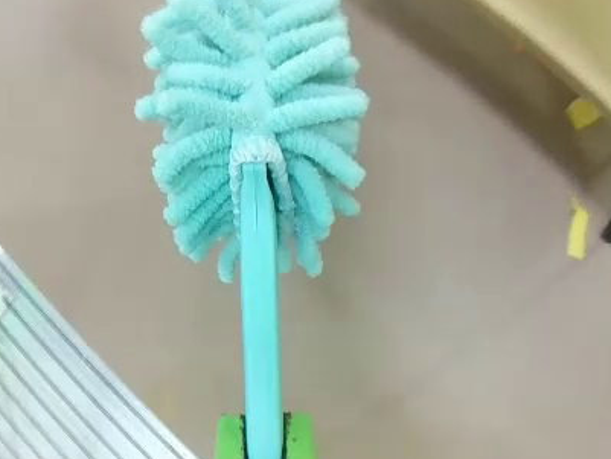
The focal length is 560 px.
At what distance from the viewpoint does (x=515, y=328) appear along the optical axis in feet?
1.414

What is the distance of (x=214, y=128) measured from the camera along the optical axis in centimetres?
14.0

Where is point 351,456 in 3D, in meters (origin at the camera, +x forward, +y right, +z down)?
(0.442, 0.043, 0.189)

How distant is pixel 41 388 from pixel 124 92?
404 mm

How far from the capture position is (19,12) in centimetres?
57.3

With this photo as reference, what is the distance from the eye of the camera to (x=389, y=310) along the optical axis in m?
0.453

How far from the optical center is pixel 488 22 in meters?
0.469

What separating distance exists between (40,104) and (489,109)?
1.485 feet

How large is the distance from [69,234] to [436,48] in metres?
0.392

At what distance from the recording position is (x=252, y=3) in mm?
146

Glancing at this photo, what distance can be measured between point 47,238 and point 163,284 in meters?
0.141

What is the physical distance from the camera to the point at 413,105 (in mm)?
470

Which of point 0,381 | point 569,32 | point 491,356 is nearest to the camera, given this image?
point 569,32

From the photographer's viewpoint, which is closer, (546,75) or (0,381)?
(546,75)

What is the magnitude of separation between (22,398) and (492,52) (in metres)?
0.694

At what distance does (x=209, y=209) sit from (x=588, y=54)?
289 mm

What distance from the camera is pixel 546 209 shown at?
1.437ft

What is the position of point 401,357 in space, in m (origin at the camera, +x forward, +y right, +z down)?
(0.445, 0.081, 0.103)

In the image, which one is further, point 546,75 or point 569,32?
point 546,75

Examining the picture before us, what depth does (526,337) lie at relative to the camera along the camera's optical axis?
0.428 m

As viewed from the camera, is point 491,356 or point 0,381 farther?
point 0,381

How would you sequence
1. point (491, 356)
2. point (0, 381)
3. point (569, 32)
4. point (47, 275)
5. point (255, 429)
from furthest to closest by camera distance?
point (0, 381) → point (47, 275) → point (491, 356) → point (569, 32) → point (255, 429)

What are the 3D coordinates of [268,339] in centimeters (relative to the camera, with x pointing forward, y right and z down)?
(13.2, -0.9, 2.6)
